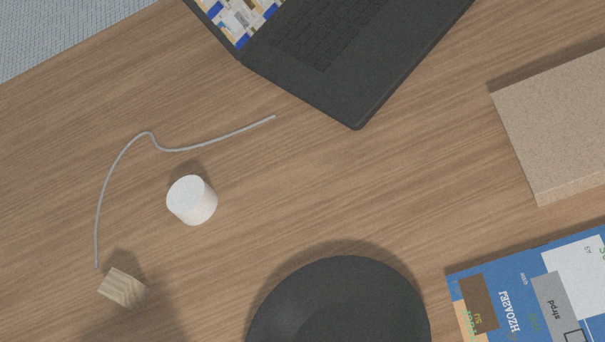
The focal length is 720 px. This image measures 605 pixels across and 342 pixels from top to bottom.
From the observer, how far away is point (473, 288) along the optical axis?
654 mm

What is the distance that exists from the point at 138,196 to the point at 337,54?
30.8cm

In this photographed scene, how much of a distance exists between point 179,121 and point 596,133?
525 mm

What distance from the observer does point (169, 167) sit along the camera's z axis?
920 mm

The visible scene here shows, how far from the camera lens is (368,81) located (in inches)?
33.01

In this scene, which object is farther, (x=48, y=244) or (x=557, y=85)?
(x=48, y=244)

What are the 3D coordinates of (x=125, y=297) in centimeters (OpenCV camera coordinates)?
(-19.7, 14.0, 79.9)

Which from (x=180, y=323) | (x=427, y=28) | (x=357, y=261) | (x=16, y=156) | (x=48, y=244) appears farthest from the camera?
(x=16, y=156)

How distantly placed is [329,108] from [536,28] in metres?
0.247

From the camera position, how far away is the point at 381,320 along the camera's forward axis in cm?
68.3

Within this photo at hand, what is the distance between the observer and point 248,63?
0.943 metres

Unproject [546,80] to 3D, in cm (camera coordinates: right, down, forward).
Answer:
(24.4, -9.1, 72.2)

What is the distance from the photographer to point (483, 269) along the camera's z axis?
0.659m

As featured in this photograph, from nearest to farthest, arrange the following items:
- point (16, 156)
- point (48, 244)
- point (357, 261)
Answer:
1. point (357, 261)
2. point (48, 244)
3. point (16, 156)

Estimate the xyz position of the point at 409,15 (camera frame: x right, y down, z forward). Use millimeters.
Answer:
(129, -188, 867)

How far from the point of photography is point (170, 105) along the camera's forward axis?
0.984 m

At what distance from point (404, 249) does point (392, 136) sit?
141mm

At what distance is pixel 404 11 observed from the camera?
0.873 m

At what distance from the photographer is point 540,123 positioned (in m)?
0.699

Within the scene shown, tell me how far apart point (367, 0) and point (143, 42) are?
36.9cm

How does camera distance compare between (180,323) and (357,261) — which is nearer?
(357,261)

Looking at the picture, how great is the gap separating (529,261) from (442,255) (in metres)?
0.085
